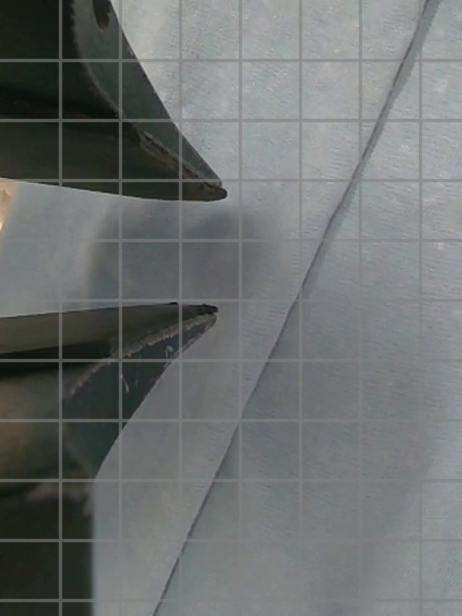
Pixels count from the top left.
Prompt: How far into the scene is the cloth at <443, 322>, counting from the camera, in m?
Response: approximately 0.152 meters

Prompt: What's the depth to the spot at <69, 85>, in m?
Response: approximately 0.064 meters

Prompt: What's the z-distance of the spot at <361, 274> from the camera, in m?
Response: approximately 0.159 meters

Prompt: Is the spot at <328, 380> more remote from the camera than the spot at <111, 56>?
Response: yes

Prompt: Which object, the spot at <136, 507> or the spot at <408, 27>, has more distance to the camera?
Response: the spot at <136, 507>

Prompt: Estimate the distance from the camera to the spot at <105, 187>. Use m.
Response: approximately 0.132 meters

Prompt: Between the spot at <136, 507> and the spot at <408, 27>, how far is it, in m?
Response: approximately 0.159 meters

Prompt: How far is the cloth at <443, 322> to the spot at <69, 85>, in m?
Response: approximately 0.119 meters

